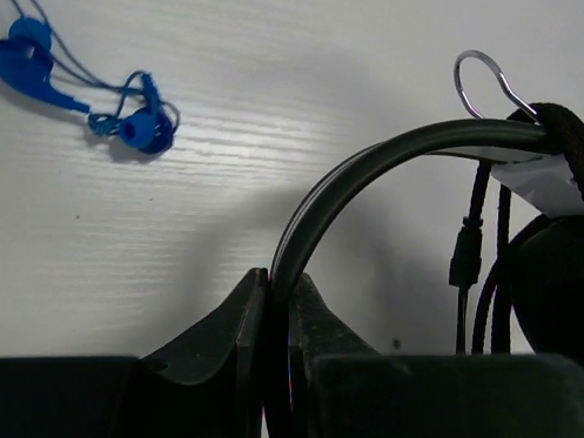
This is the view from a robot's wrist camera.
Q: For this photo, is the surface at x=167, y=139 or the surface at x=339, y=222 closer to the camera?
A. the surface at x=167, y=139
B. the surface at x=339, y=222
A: A.
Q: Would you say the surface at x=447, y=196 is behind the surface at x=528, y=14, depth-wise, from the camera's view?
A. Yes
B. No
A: B.
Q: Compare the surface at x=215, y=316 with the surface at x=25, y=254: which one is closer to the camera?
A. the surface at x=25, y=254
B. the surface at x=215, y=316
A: B.
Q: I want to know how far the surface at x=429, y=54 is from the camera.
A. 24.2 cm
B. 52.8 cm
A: A.
